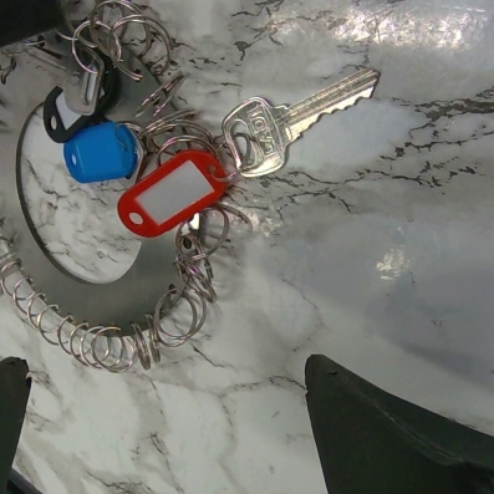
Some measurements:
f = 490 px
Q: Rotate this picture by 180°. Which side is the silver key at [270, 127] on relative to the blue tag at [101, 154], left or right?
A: left
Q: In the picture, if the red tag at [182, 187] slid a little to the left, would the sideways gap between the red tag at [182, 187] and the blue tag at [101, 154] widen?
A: no
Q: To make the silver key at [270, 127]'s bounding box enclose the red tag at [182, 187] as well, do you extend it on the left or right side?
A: left
